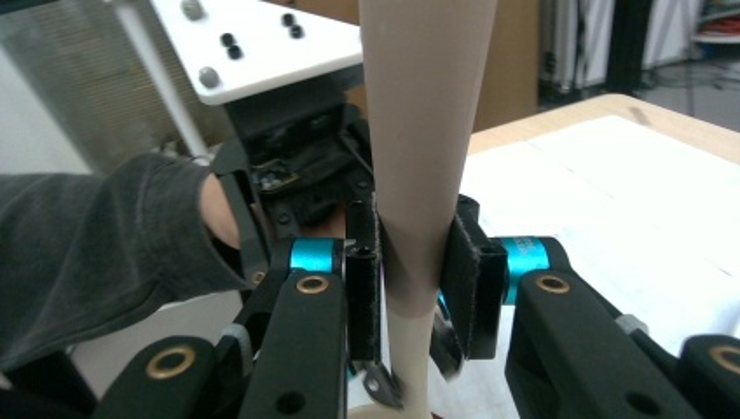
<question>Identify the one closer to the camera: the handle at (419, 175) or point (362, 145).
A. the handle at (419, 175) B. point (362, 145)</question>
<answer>A. the handle at (419, 175)</answer>
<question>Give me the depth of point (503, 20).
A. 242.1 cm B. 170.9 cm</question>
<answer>B. 170.9 cm</answer>
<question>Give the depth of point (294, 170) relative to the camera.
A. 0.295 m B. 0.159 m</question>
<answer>B. 0.159 m</answer>
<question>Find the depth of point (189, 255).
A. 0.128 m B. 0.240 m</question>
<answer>B. 0.240 m</answer>
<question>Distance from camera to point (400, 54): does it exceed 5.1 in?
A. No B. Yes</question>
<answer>A. No</answer>
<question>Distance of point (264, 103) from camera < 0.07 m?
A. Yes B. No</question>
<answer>B. No</answer>
